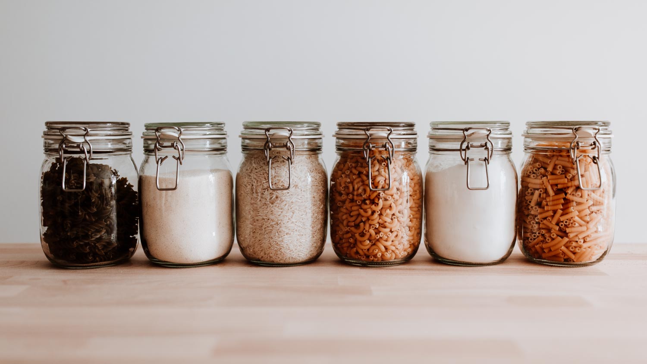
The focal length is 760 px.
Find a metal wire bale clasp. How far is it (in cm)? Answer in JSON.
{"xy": [81, 149], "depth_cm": 86.6}
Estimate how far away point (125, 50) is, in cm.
107.4
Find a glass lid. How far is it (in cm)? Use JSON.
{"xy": [568, 129], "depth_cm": 89.0}
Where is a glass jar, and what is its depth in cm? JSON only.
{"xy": [89, 194], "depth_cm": 86.4}
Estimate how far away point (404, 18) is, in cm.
106.3
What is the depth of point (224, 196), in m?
0.90
